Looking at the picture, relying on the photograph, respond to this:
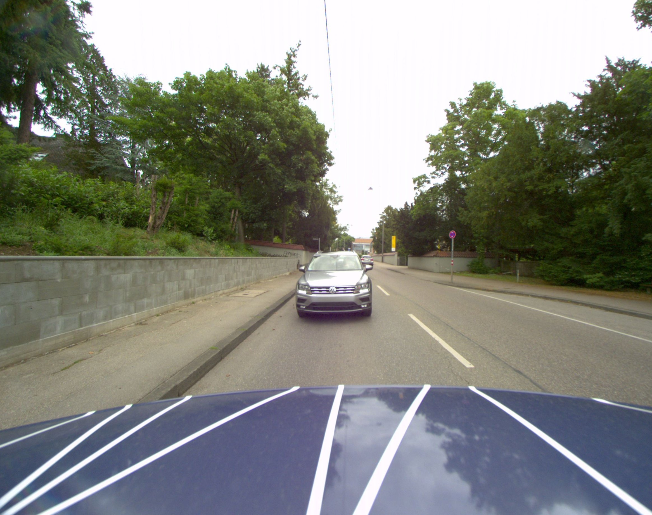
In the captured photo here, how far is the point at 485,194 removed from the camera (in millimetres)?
13067

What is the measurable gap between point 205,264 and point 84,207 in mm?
4012

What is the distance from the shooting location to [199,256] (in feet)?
29.3

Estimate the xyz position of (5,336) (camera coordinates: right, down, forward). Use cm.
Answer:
(-370, 92, 320)

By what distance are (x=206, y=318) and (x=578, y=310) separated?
11226 mm

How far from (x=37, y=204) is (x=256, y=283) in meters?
6.90

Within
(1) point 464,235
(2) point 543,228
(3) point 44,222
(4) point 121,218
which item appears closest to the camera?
(3) point 44,222

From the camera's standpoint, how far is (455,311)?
23.1 ft

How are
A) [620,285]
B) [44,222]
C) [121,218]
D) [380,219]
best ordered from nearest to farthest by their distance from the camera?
[44,222] → [121,218] → [620,285] → [380,219]

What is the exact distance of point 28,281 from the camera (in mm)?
3400

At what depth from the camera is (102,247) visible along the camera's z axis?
263 inches

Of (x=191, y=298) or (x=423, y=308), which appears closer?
(x=191, y=298)

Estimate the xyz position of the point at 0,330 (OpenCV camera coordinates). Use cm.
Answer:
(-370, 84, 315)

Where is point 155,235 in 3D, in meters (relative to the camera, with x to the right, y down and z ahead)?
(-5.97, -0.79, 9.42)

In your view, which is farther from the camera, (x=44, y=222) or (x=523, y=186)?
(x=523, y=186)

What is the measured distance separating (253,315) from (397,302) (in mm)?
4606

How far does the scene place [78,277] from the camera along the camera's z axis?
13.1ft

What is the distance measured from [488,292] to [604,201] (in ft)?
32.8

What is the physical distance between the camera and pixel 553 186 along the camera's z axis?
11.4 meters

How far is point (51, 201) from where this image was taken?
7.22 m

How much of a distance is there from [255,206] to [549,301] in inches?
687

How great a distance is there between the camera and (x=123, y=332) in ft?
15.7
